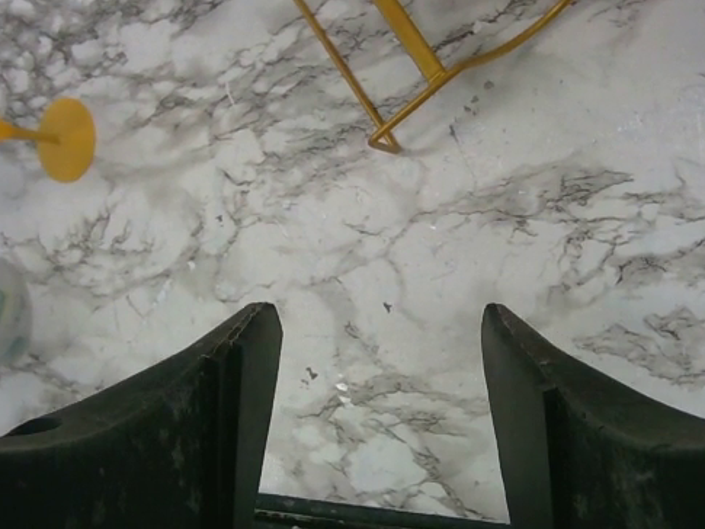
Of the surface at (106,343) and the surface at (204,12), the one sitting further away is the surface at (106,343).
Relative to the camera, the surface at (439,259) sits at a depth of 36.4 cm.
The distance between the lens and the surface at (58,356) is 54.5 cm.
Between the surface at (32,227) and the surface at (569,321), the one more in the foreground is the surface at (569,321).
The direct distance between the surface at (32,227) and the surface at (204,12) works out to 26.7 cm.
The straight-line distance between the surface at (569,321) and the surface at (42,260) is 46.9 cm.
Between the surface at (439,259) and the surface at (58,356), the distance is 38.1 cm.
